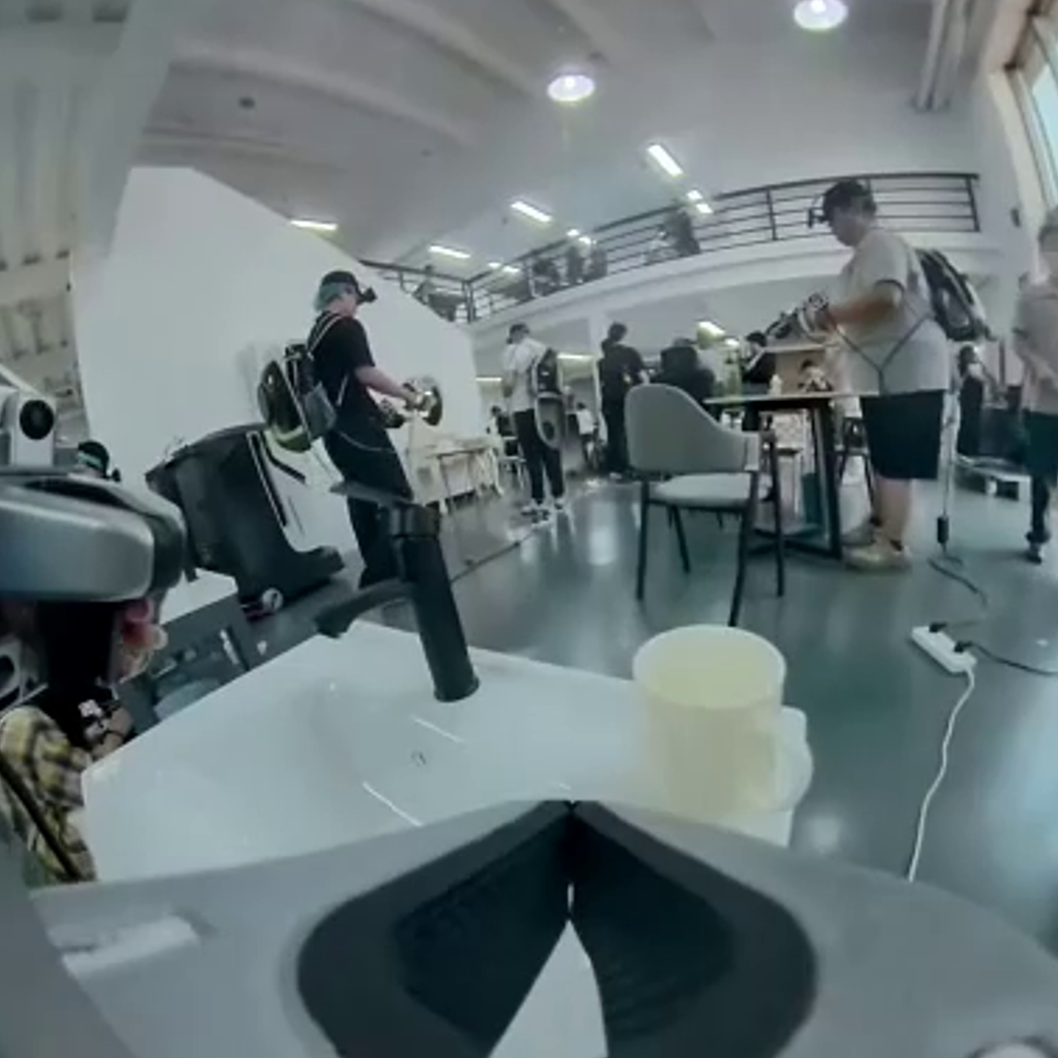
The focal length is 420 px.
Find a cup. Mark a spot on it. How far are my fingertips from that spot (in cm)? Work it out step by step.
Where the fingertips would meet: pixel (548, 789), depth ≈ 10.7 cm
Cup: pixel (709, 726), depth ≈ 20.1 cm
Ahead = object depth - fingertip depth = 20.1 - 10.7 = 9.4 cm
Right of the fingertips ≈ 7.5 cm
Down from the fingertips ≈ 1.5 cm
Distance = sqrt(ahead^2 + right^2 + down^2) = sqrt(9.4^2 + 7.5^2 + 1.5^2) = 12.1 cm
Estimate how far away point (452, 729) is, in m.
0.353
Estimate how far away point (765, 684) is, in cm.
21.2
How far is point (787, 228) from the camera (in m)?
3.960
